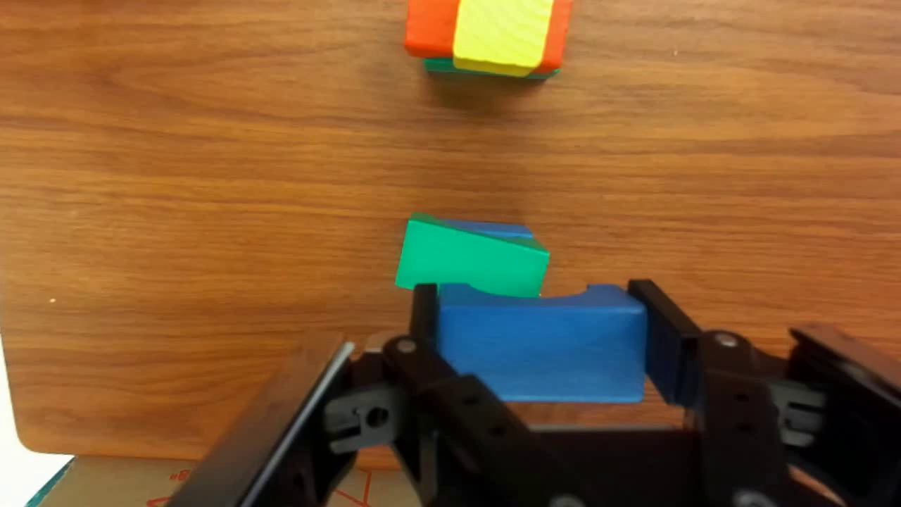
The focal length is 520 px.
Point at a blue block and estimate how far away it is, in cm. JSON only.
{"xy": [552, 349], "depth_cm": 14.4}
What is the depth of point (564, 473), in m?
0.074
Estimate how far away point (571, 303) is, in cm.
14.8
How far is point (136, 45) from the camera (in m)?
0.250
